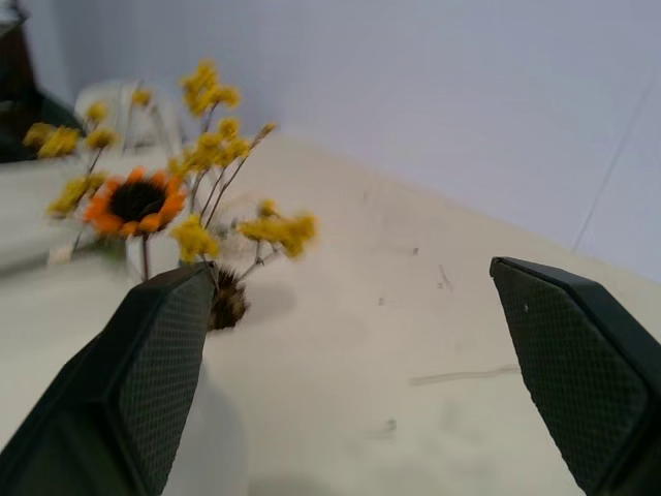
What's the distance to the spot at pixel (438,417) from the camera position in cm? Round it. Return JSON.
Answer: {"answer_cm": 33}
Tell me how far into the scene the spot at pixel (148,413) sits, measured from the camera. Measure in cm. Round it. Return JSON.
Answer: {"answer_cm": 7}
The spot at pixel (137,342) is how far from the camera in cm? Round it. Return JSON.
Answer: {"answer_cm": 6}
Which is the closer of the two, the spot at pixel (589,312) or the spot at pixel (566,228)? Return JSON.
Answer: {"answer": "spot at pixel (589,312)"}
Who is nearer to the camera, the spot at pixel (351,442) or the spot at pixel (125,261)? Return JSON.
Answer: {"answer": "spot at pixel (351,442)"}
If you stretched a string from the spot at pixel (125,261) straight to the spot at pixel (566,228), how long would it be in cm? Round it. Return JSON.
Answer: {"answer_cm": 62}
